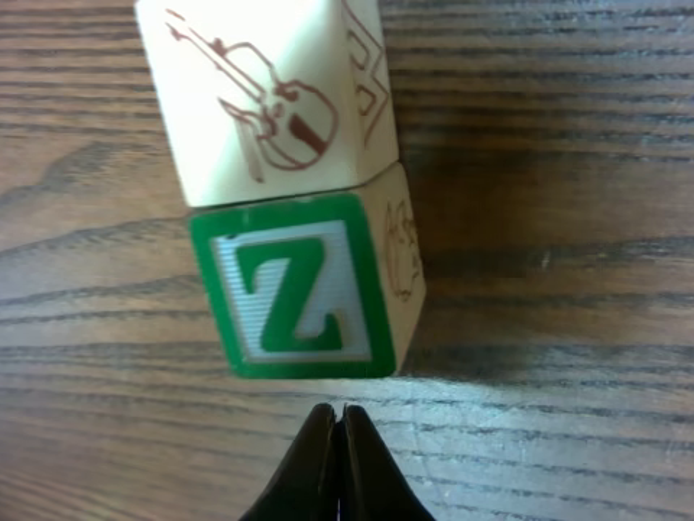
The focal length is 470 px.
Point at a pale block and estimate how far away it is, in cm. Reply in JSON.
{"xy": [272, 73], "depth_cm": 6.4}
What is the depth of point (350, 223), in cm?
6.7
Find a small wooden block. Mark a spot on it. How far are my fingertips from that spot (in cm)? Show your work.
Where the fingertips would meet: at (336, 430), depth ≈ 9.5 cm
Small wooden block: at (310, 261), depth ≈ 7.0 cm
Forward = object depth - fingertip depth = 7.0 - 9.5 = -2.5 cm
Right of the fingertips ≈ -0.4 cm
Down from the fingertips ≈ -3.4 cm
Distance = sqrt(forward^2 + right^2 + down^2) = sqrt((-2.5)^2 + (-0.4)^2 + (-3.4)^2) = 4.2 cm
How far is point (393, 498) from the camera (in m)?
0.059
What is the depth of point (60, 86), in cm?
11.0
